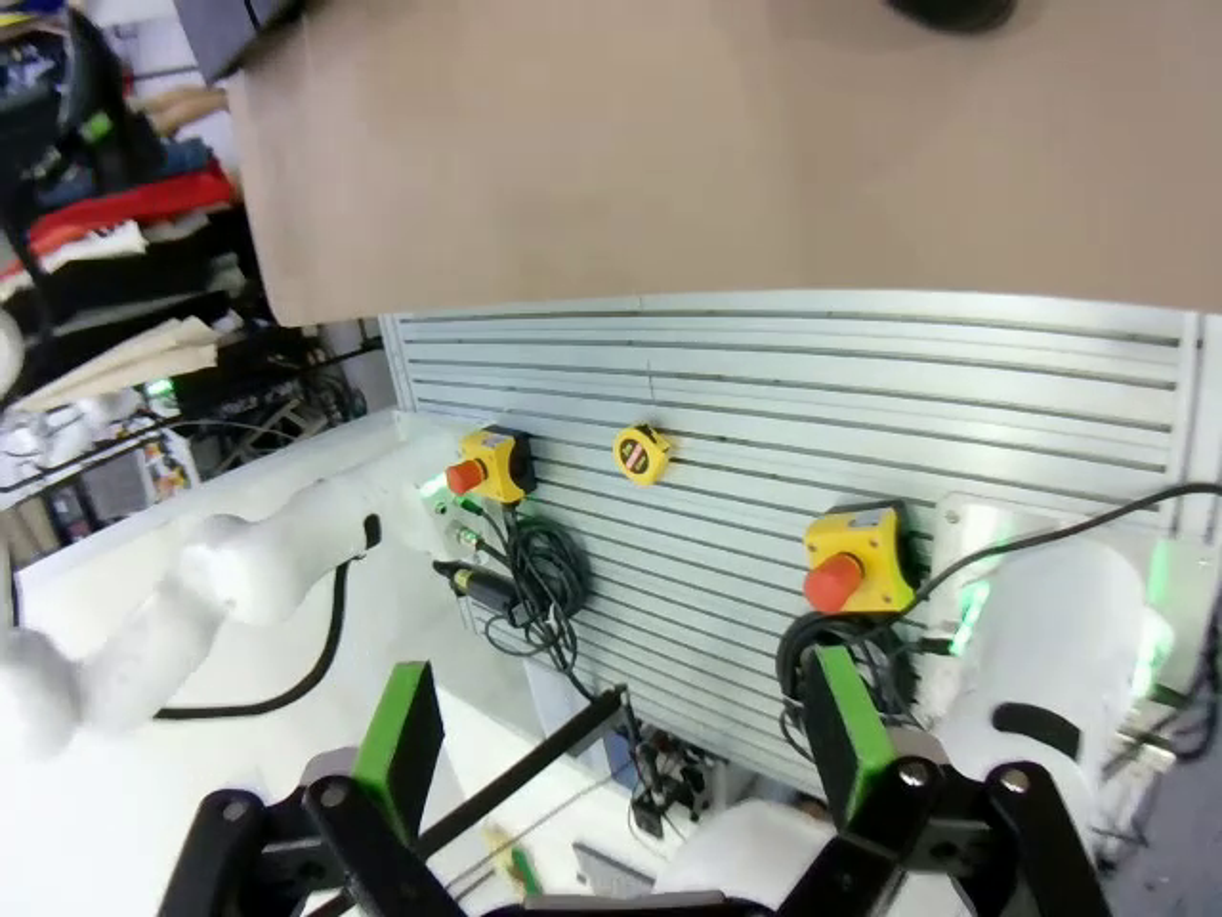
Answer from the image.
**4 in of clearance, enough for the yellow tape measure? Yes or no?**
yes

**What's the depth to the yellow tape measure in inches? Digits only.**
28.0

